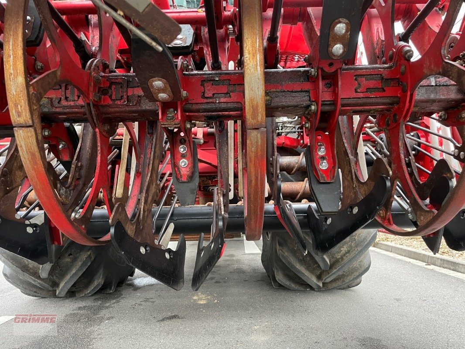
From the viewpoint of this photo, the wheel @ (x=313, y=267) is 1.97 m away.
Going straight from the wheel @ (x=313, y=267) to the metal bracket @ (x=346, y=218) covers 0.71 m.
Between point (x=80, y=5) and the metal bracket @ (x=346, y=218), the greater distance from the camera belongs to point (x=80, y=5).
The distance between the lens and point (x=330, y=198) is 1.36 m.
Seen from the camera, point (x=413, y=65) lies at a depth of 1.24 m.
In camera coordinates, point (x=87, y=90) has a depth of 1.26 m.
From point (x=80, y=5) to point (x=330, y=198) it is 1.30 m.
